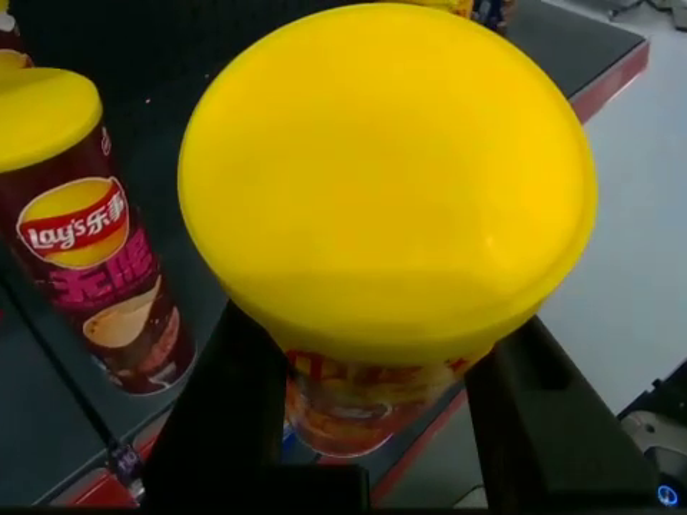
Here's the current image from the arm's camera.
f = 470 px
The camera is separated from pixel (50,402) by 311mm.
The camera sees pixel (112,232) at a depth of 214mm.
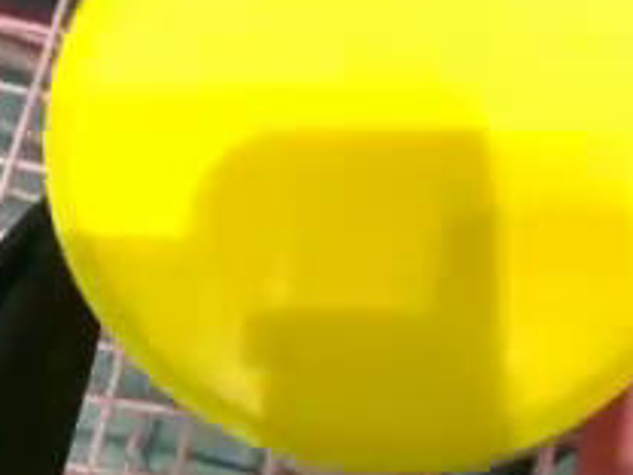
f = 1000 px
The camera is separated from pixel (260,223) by 95mm.
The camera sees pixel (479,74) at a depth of 96mm.
